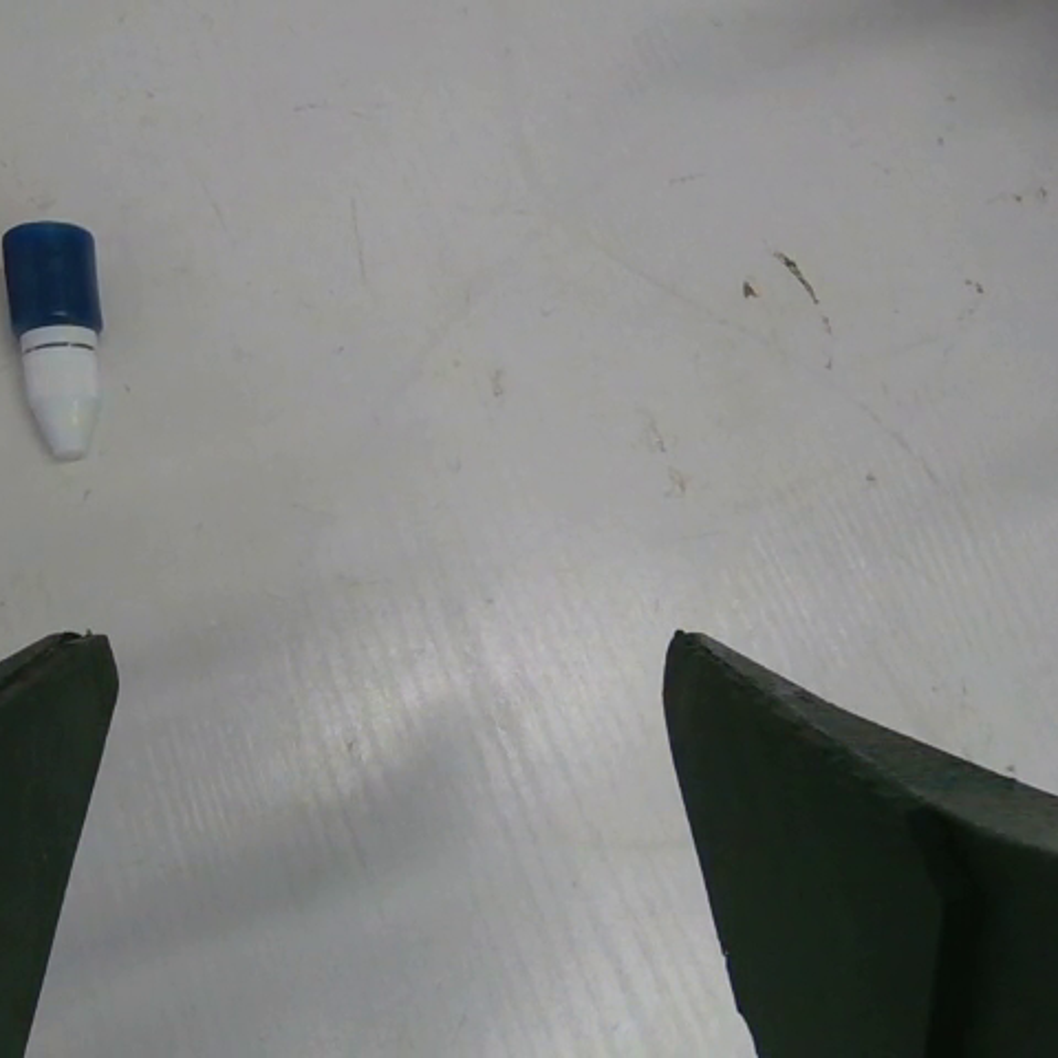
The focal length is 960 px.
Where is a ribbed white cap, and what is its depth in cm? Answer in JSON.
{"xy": [58, 347], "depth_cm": 21.3}
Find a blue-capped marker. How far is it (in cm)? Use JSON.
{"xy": [51, 276], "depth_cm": 21.2}
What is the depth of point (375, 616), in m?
0.226
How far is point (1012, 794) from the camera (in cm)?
8.4
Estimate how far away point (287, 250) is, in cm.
24.3
